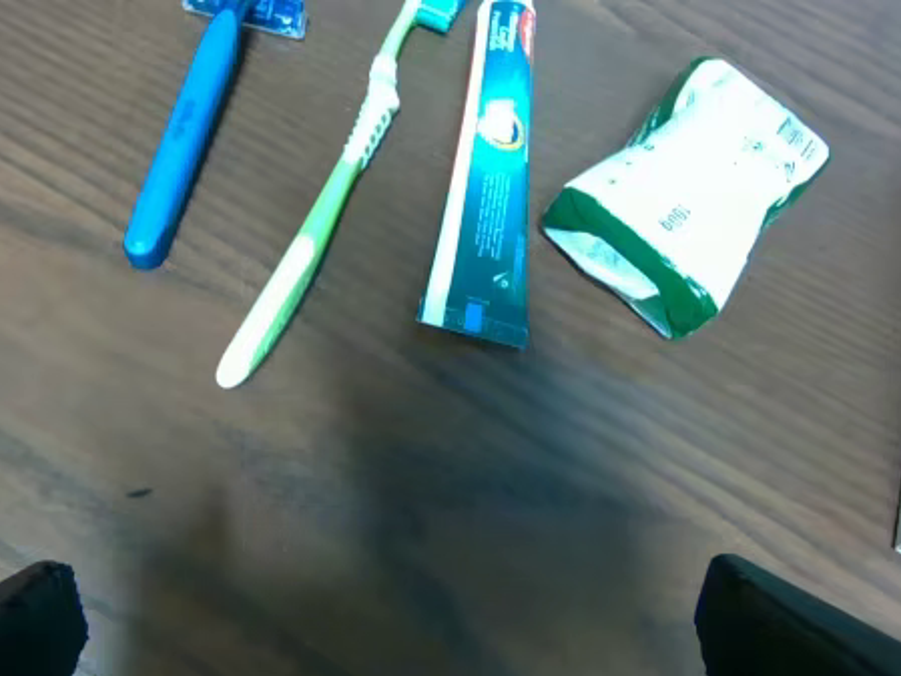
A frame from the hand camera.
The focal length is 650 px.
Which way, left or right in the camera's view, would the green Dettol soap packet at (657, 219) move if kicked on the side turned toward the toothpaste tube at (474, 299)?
right
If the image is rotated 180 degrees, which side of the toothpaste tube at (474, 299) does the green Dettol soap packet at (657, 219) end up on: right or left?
left
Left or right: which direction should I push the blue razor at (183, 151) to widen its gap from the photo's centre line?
left
